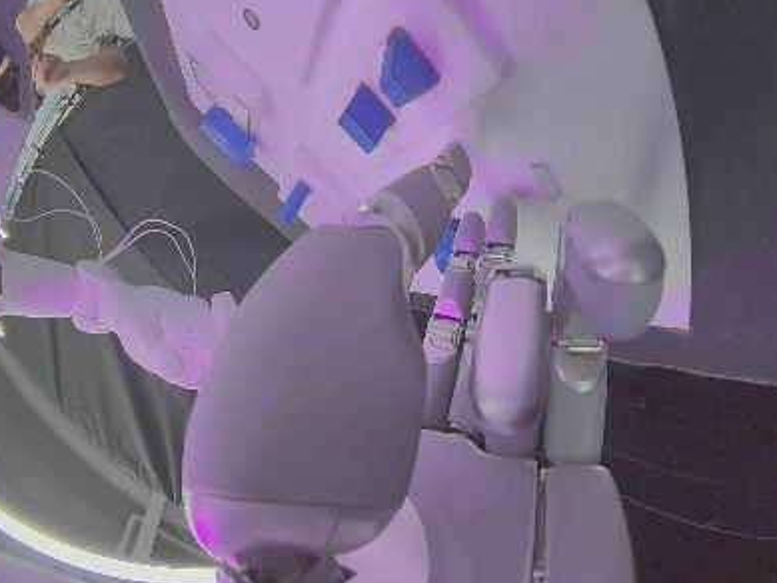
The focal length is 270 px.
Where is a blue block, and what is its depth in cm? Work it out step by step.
Location: (408, 74)
Edges: (386, 52), (420, 94)
Apparent size = sqrt((420 - 386)**2 + (94 - 52)**2) = 54 px
Actual size ~ 1.9 cm
Depth = focal length * actual size / apparent size = 270 * 1.9 / 54 = 9.5 cm
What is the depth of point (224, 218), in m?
1.104
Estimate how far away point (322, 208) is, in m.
0.298
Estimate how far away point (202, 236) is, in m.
1.066
